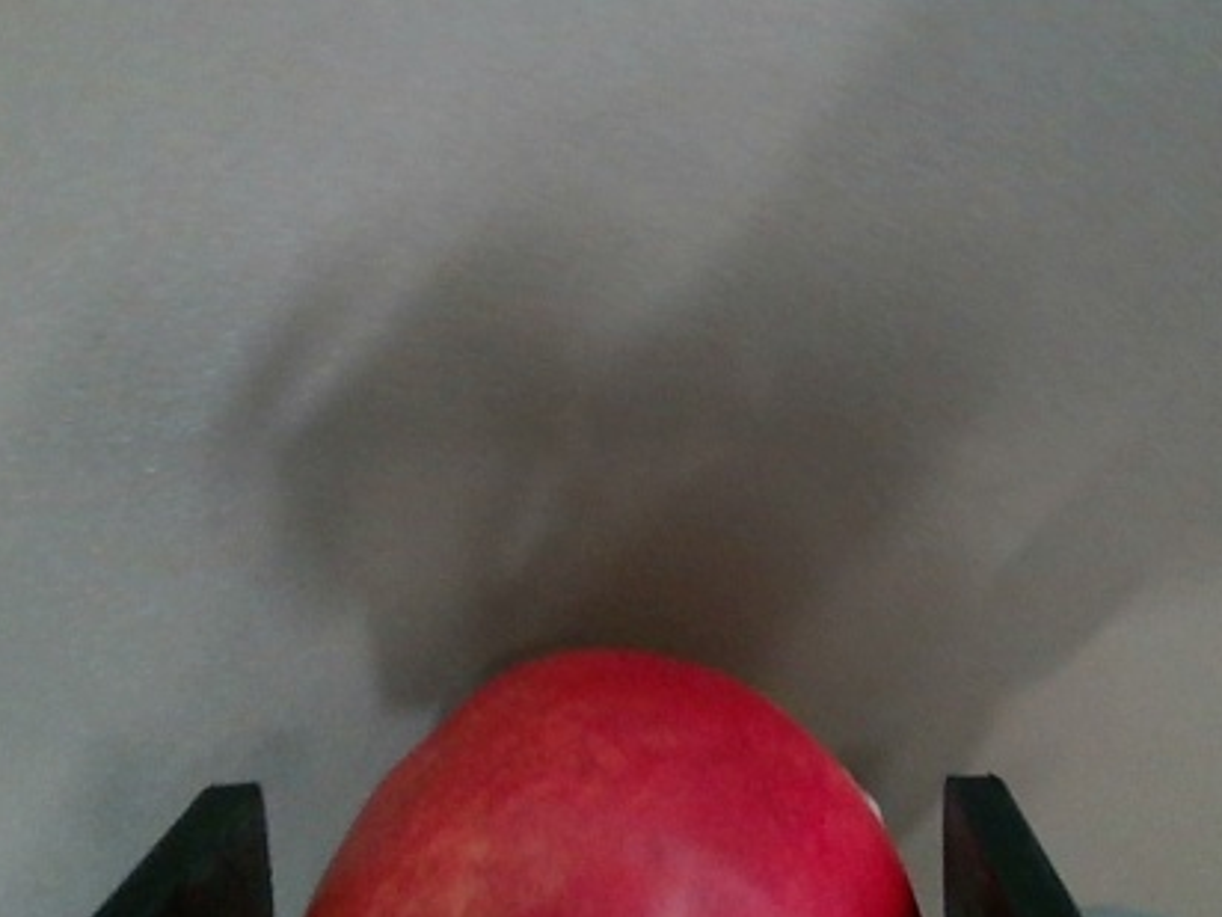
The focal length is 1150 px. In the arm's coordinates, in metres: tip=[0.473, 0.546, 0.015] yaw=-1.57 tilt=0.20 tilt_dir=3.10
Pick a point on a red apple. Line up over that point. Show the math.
Red apple: at (600, 894)
Going straight down, the gripper lands at: (611, 752)
Gap right in the picture ≈ 0.003 m
Gap up in the picture ≈ 0.025 m, after correcting for the viewing angle (in raw pixels, the point is below the landing spot)
Picture right, in the arm's axes = (cos(yaw), sin(yaw)) = (cos(-1.57), sin(-1.57)) = (0.001, -1.000)
Picture up, in the arm's axes = (-sin(yaw), cos(yaw)) = (1.000, 0.001)
Move = gap right * picture right + gap up * picture up = 0.003 * (0.001, -1.000) + 0.025 * (1.000, 0.001) = (0.025, -0.003) m
Goal = tip + move = (0.473, 0.546) + (0.025, -0.003) = (0.498, 0.543) m
Length of the move = sqrt(0.025^2 + (-0.003)^2) = 0.025 m
Lined up before the move (within 0.02 m)? 0.025 >= 0.02, so no
